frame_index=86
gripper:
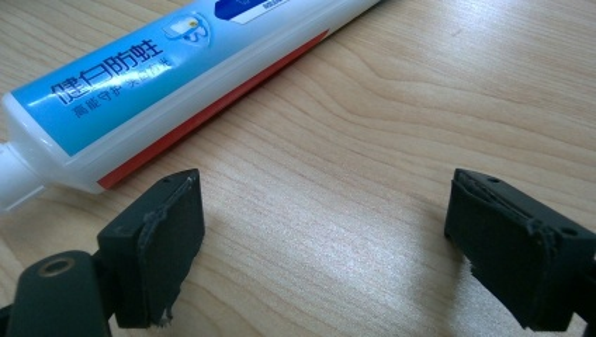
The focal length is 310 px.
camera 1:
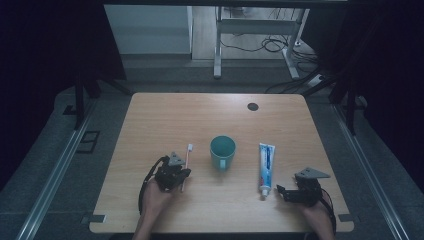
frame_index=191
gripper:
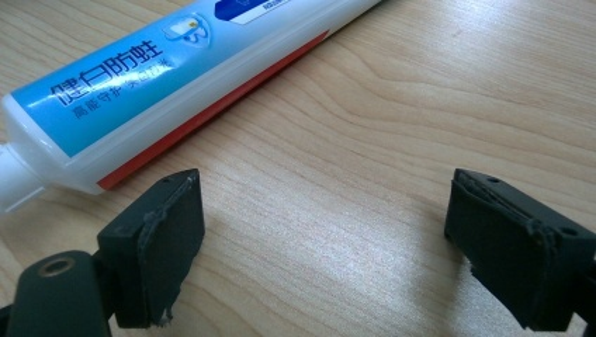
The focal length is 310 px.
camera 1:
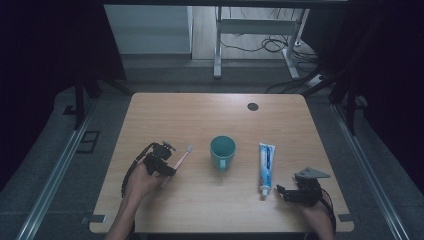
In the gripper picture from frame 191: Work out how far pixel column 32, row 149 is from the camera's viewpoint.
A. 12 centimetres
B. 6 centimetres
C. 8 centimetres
C
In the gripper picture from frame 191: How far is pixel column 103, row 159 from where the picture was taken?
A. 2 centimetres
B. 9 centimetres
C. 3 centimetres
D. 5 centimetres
B
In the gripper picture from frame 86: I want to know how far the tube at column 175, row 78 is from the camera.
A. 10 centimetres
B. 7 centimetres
A
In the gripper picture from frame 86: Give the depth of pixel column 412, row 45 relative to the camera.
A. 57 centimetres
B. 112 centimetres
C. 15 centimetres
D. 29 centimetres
C
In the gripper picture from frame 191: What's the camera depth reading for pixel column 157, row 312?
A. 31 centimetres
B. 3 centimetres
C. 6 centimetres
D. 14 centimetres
C
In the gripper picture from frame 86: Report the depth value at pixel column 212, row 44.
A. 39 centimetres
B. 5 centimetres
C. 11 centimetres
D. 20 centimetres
C
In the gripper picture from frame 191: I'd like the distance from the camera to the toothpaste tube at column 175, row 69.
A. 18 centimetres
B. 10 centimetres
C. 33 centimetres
B
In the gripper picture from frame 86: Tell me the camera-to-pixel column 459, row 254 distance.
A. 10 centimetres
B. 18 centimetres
A
